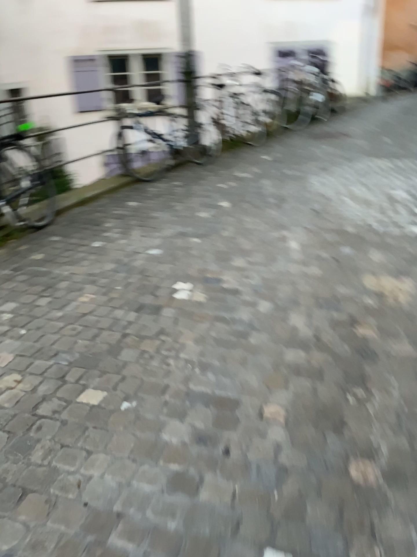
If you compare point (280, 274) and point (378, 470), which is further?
point (280, 274)

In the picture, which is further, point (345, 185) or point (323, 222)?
point (345, 185)

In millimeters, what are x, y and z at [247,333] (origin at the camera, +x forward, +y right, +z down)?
(2254, 195, 294)

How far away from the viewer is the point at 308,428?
5.40 feet

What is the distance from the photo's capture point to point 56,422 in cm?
172

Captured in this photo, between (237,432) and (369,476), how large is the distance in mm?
452

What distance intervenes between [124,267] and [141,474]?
1.73 metres

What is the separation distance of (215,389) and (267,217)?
2211 mm

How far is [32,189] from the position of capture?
12.9ft

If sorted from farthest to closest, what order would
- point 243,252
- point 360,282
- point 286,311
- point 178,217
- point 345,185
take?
point 345,185 > point 178,217 > point 243,252 > point 360,282 > point 286,311

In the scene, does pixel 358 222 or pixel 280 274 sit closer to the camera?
pixel 280 274

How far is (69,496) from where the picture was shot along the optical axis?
1418mm

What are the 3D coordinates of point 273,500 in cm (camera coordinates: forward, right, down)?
(138, 20, 68)

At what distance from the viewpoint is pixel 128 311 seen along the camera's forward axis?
8.18ft

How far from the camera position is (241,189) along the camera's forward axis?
185 inches

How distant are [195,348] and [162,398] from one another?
1.21 ft

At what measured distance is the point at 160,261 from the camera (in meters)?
3.12

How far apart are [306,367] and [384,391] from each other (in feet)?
1.05

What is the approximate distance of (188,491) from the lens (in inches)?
55.9

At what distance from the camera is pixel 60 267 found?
3.10 metres

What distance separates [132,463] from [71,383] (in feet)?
1.79

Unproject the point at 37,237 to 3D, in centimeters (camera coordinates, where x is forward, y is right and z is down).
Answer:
(371, -136, -28)

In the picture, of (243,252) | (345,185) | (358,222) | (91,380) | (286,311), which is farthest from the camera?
(345,185)
